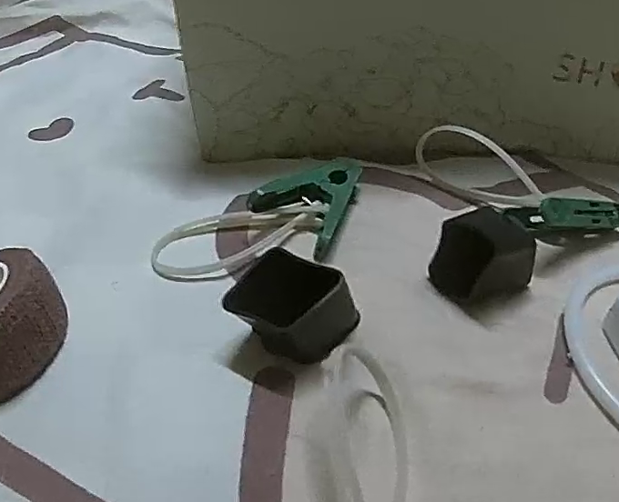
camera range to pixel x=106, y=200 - 218 mm
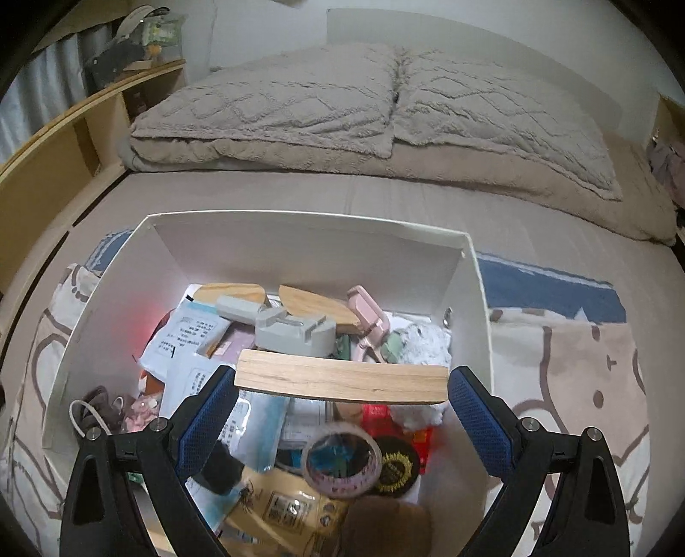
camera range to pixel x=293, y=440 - 150 mm
